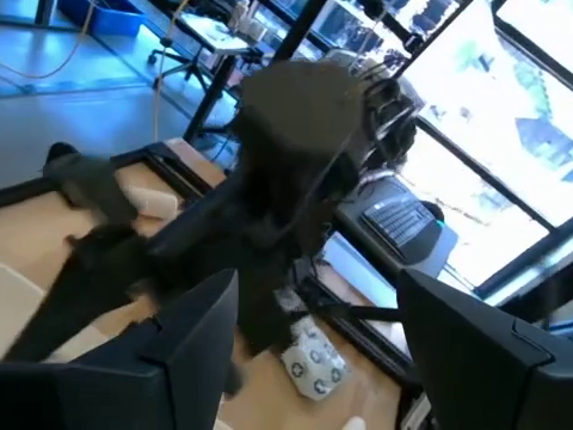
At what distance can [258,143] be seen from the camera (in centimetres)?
20.0

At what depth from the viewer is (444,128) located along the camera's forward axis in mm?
3214

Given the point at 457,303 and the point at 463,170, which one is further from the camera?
the point at 463,170

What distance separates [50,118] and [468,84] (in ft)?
9.59

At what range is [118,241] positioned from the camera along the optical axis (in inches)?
7.59

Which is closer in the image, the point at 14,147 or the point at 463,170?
the point at 14,147

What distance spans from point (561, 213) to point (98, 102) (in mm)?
3556

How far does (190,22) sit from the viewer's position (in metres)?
1.86

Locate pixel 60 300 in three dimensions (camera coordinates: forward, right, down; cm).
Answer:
(19.5, -11.7, 4.4)

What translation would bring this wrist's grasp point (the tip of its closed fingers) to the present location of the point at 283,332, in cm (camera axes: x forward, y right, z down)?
(10.0, -0.9, 4.4)

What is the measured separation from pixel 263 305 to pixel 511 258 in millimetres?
3749

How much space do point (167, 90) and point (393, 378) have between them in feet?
9.22

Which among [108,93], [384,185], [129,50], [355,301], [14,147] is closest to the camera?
[355,301]

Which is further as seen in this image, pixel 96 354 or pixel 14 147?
pixel 14 147

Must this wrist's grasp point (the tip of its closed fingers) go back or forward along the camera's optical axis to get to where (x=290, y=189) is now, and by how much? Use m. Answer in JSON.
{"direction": "forward", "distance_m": 0.104}

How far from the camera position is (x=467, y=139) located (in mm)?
3188

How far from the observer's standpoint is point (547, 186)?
10.269 ft

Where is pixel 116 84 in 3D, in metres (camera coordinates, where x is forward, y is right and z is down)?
(2.640, -1.181, -0.907)

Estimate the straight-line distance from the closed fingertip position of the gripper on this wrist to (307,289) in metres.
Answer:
0.70

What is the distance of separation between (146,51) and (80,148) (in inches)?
63.96

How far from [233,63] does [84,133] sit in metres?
0.92

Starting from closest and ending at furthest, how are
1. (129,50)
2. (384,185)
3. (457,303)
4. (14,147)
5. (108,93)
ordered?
(457,303), (384,185), (14,147), (108,93), (129,50)

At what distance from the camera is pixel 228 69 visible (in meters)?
2.22

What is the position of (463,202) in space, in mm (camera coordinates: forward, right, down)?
(3366, 1527, -108)

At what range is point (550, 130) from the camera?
9.828 feet

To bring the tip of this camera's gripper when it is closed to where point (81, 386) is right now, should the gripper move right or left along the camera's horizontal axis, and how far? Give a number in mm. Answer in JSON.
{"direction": "left", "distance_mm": 27}

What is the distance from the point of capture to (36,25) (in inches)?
100.35
